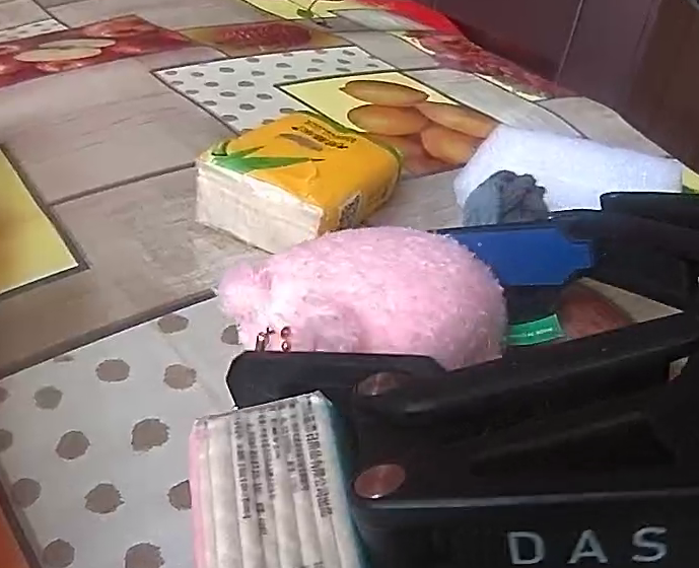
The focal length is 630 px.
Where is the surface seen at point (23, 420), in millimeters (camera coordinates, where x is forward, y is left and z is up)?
(144, 84, -32)

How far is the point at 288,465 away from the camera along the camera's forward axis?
0.290ft

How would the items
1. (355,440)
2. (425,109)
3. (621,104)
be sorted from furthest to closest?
(621,104) → (425,109) → (355,440)

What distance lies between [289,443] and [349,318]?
48 mm

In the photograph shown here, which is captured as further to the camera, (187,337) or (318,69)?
(318,69)

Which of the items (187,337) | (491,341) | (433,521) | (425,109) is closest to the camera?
(433,521)

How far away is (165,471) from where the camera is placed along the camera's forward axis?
140mm

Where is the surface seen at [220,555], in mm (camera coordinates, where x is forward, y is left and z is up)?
(78, 18, -37)

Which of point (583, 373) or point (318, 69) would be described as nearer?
point (583, 373)

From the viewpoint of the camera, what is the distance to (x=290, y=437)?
0.092 metres

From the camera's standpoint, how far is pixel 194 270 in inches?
8.07

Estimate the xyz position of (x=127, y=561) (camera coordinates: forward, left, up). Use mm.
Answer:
(118, 48, -58)

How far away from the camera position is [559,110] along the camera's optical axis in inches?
16.09

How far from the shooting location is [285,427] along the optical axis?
9.4 centimetres

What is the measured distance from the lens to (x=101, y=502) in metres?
0.129

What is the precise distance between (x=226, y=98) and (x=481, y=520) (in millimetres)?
302

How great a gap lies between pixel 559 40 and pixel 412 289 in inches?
27.70

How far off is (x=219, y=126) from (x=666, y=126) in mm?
421

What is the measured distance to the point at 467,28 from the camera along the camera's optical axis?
0.823 m

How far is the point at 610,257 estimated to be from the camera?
0.155 m

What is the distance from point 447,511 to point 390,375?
0.116ft

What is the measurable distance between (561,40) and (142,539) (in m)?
0.764

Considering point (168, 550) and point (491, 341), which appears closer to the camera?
point (168, 550)
